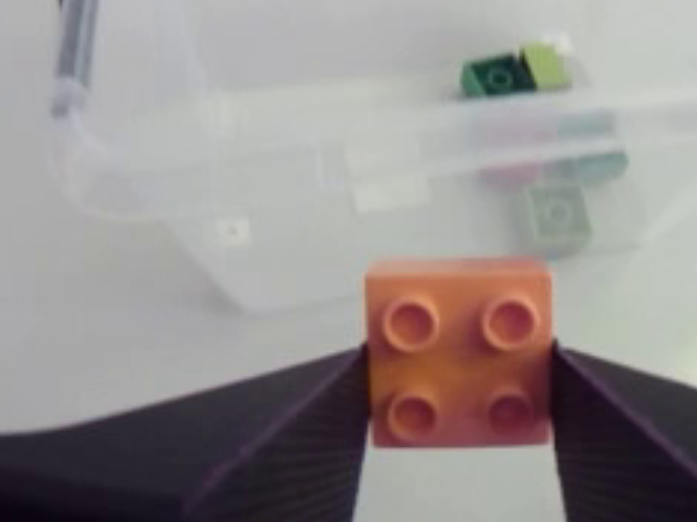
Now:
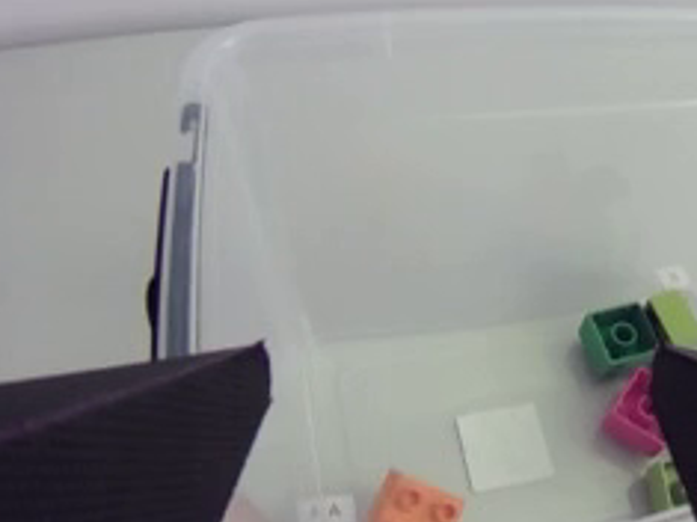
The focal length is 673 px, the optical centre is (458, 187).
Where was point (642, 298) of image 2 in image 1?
[516, 48]
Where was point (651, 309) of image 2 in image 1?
[523, 59]
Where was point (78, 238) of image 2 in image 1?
[22, 25]
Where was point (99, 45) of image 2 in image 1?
out of view
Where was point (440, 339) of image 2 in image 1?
[335, 86]
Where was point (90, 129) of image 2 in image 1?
out of view
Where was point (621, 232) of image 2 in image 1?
out of view
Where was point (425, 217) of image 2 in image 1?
out of view
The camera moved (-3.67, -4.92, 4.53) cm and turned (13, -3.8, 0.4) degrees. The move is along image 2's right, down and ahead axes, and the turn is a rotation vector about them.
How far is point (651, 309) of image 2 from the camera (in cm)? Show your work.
In image 1: (523, 59)
Lens distortion: too large to triangulate
Depth ≈ 33.1 cm
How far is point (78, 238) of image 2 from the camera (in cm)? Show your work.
In image 1: (22, 25)
Lens distortion: too large to triangulate
Depth ≈ 36.1 cm
